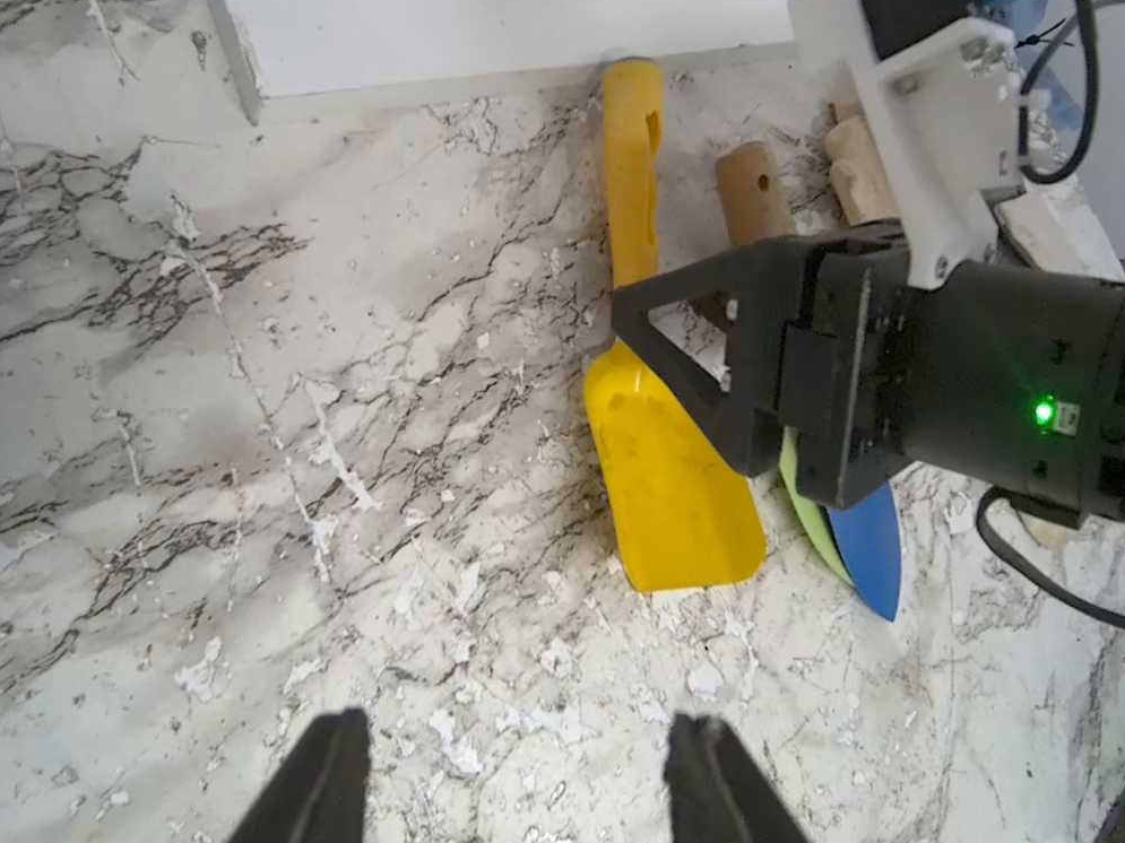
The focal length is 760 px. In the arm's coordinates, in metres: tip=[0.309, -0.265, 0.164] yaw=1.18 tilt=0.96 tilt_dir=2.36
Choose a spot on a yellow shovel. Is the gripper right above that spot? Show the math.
Yellow shovel: at (682, 503)
Spot straight below the gripper: (267, 698)
Offset right in the picture ≈ 0.119 m
Offset up in the picture ≈ 0.053 m
Picture right, in the arm's axes = (cos(yaw), sin(yaw)) = (cos(1.18), sin(1.18)) = (0.381, 0.925)
Picture up, in the arm's axes = (-sin(yaw), cos(yaw)) = (-0.925, 0.381)
Move = offset right × picture right + offset up × picture up = 0.119 × (0.381, 0.925) + 0.053 × (-0.925, 0.381) = (-0.004, 0.130) m
New position = tip + move = (0.309, -0.265) + (-0.004, 0.130) = (0.305, -0.135) m
Distance to move = √((-0.004)² + 0.130²) = 0.130 m
Lined up (within 0.02 m)? 0.130 ≥ 0.02, so no
